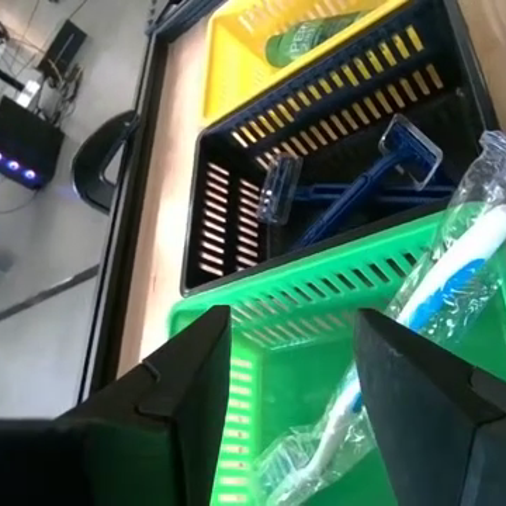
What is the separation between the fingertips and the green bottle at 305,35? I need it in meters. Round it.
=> 0.25
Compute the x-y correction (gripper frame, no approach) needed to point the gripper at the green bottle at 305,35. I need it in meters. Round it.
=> right: 0.02 and up: 0.09
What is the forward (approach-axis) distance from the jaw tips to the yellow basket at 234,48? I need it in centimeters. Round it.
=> 27
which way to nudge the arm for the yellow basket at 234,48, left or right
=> left
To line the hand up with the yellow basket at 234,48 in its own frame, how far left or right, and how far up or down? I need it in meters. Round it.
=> left: 0.03 and up: 0.09
